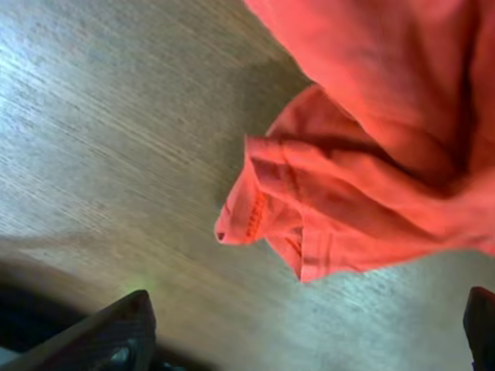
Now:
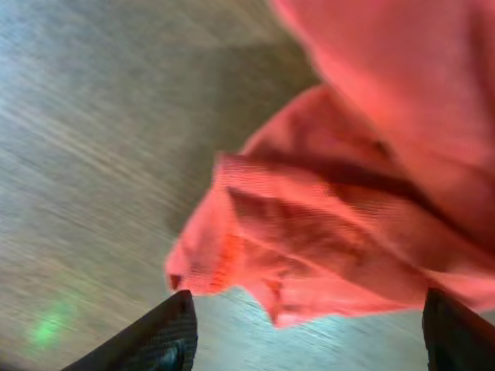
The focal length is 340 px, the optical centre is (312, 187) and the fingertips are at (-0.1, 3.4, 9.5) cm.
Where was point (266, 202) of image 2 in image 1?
[278, 166]
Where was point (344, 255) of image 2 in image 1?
[337, 204]
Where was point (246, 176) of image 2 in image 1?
[263, 148]
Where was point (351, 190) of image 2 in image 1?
[334, 153]
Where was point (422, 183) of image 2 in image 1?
[381, 144]
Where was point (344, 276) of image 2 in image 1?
[337, 219]
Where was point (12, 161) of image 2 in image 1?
[113, 156]
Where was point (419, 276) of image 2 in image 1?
[393, 216]
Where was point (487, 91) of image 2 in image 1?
[426, 76]
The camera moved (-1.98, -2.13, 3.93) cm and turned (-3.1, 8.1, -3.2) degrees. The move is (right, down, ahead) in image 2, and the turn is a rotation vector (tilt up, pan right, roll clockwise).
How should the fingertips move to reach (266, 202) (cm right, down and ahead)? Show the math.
Same point in image 1: (278, 166)
Lens distortion: small
With the camera's turn undone = (278, 166) rotated by (3.1, -8.1, 3.2) degrees = (230, 143)
Disparity in y = 143 - 202 = -59 px
Pixels from centre = 143 - 187 = -44 px
Depth = (focal length * move down - pixels from centre * move ahead) / disparity = (340 * (-2.13) - (-44) * 3.93) / (-59) = (-724.2 - (-172.92)) / (-59) = -551.28 / (-59) = 9.3 cm
Right of the camera = (x - centre x) * depth / focal length = (266 - 312) * 9.3 / 340 = -1.3 cm
Down from the camera = (y - centre y) * depth / focal length = (202 - 187) * 9.3 / 340 = 0.4 cm
From the fingertips = (right, down, depth) - fingertips = (-1.3, 0.4, 9.3) - (-0.1, 3.4, 9.5) = (-1.2, -3.0, -0.2) cm
Between the fingers? no
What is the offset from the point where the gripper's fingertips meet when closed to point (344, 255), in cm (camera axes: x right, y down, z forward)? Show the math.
Same point in image 1: (337, 204)
Lens distortion: small
With the camera's turn undone = (337, 204) rotated by (3.1, -8.1, 3.2) degrees = (288, 186)
Disparity in y = 186 - 255 = -69 px
Pixels from centre = 186 - 187 = -1 px
Depth = (focal length * move down - pixels from centre * move ahead) / disparity = (340 * (-2.13) - (-1) * 3.93) / (-69) = (-724.2 - (-3.93)) / (-69) = -720.27 / (-69) = 10.4 cm
Right of the camera = (x - centre x) * depth / focal length = (344 - 312) * 10.4 / 340 = 1.0 cm
Down from the camera = (y - centre y) * depth / focal length = (255 - 187) * 10.4 / 340 = 2.1 cm
From the fingertips = (right, down, depth) - fingertips = (1.0, 2.1, 10.4) - (-0.1, 3.4, 9.5) = (1.1, -1.3, 0.9) cm
Between the fingers? maybe
